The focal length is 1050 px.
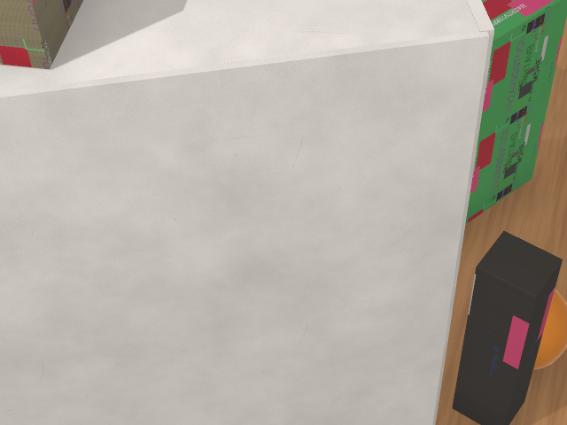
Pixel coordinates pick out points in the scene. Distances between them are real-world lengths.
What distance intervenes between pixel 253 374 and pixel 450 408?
259mm

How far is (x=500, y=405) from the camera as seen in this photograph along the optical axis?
32.22 inches

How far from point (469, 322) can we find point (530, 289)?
7.6 cm

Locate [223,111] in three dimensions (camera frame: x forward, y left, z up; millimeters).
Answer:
(496, 28, 48)

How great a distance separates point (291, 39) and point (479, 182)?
50.7cm

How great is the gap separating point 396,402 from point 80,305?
0.247 metres

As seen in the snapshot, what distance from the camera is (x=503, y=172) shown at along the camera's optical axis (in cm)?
98.1

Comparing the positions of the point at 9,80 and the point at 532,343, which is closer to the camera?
the point at 9,80

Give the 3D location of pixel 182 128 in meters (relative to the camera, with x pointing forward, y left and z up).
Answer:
(0.501, 0.048, 0.040)

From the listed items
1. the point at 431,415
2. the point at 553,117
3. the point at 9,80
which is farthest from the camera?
the point at 553,117

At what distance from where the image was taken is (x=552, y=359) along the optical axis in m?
0.855

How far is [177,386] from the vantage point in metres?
0.666

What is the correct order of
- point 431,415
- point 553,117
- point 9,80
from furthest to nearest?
1. point 553,117
2. point 431,415
3. point 9,80

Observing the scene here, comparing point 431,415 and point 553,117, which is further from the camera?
point 553,117

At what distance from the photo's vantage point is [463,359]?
0.809 meters

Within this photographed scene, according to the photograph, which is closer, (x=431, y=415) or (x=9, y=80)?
(x=9, y=80)

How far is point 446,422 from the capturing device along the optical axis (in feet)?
2.818

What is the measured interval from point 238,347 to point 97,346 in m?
0.085

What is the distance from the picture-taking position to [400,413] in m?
0.736

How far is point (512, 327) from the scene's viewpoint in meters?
0.743

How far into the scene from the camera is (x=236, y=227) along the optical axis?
56.0cm

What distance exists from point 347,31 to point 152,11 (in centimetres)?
9.5

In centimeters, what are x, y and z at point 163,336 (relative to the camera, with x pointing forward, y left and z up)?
(62.3, 7.1, -7.3)
